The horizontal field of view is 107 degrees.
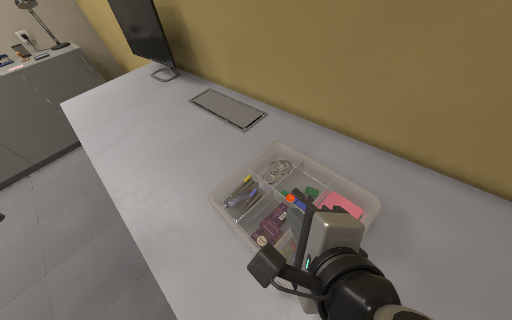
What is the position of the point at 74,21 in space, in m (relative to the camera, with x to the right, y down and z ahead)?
(-1.873, -1.429, 1.970)

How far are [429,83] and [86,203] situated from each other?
7.105ft

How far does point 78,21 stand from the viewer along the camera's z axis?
1.989m

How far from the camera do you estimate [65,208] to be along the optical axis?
1.564 metres

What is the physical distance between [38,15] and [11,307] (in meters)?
2.406

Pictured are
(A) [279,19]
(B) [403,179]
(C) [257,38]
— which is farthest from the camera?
(C) [257,38]

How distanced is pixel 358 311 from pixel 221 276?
32.5 centimetres

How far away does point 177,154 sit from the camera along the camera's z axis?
67.0 cm

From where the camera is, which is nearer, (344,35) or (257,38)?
(344,35)

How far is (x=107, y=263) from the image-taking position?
1.216m

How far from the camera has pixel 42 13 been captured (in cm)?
180.8

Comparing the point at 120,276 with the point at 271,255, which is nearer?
the point at 271,255

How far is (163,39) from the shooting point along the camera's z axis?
0.852 meters

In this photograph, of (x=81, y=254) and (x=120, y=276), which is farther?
(x=81, y=254)

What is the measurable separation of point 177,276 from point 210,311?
0.103m

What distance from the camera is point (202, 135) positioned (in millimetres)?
719

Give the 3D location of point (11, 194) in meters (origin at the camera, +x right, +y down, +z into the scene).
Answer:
(-2.266, 0.320, 1.769)

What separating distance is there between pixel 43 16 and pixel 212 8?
234.4cm

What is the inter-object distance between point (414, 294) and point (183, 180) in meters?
0.589

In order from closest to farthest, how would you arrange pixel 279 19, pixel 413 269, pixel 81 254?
pixel 413 269
pixel 279 19
pixel 81 254

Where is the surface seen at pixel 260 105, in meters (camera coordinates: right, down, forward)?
(0.019, -0.226, 0.792)

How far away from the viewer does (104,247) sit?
1.290m

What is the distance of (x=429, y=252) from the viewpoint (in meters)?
0.374
